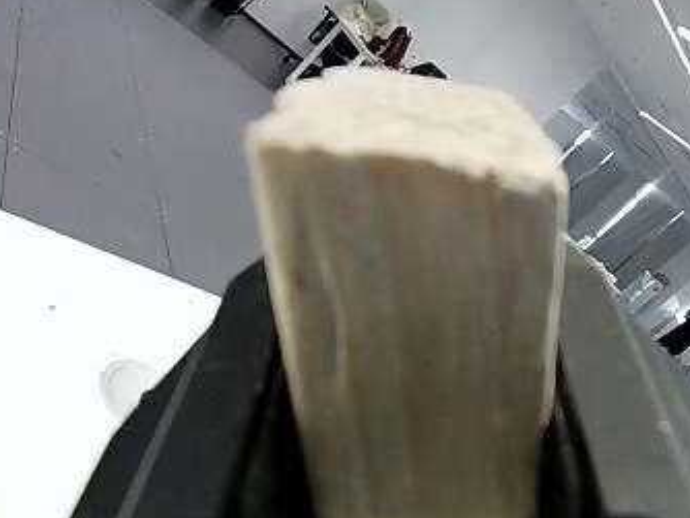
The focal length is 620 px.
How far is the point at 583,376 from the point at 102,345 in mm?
424

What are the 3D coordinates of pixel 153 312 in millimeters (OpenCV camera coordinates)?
(-137, 39, 503)

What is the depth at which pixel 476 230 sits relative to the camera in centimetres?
5.4

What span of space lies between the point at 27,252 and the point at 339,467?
0.44m

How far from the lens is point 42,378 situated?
391mm

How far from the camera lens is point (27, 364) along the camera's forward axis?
392 millimetres

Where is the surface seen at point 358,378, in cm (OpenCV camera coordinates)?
(0.1, 1.1, 6.1)

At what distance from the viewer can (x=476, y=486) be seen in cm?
6.4

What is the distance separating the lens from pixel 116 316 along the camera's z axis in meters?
0.47

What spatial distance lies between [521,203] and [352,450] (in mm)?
31

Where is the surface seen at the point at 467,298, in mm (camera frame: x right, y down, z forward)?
(11, 4, 56)

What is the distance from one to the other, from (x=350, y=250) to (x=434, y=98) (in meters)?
0.02

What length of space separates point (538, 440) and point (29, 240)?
467 millimetres

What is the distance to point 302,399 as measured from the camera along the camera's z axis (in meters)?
0.06

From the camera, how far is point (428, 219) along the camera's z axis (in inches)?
2.16

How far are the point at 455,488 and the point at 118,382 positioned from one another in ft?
1.29

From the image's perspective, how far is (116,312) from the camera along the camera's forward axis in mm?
472

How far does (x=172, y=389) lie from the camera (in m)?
0.07
